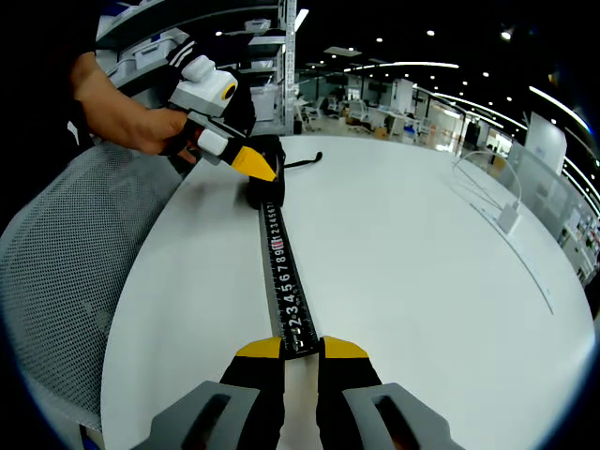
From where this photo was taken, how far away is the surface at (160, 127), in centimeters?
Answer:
About 16.1 centimeters.
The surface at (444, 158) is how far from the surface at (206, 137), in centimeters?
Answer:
The distance is about 72.8 centimeters.
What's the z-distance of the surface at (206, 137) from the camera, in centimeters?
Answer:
I'd say 18.5 centimeters.
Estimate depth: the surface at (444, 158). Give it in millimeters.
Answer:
534 millimeters.
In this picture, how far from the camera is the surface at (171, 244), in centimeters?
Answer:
Maybe 20.2 centimeters.
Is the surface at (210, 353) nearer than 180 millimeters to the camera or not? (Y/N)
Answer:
Y.
